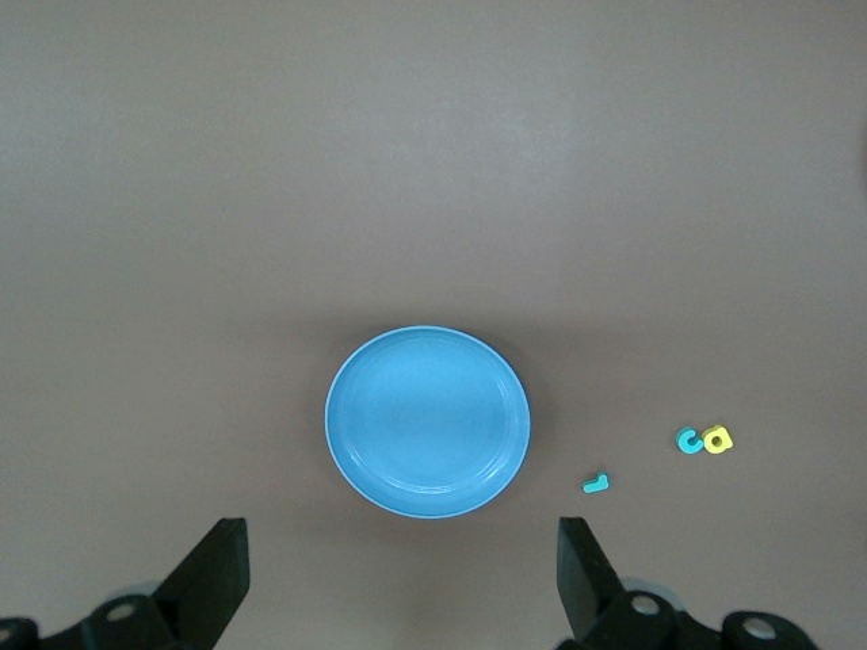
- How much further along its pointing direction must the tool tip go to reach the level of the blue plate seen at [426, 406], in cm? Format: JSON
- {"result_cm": 35.4}
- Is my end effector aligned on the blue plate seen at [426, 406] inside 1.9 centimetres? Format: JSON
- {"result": false}
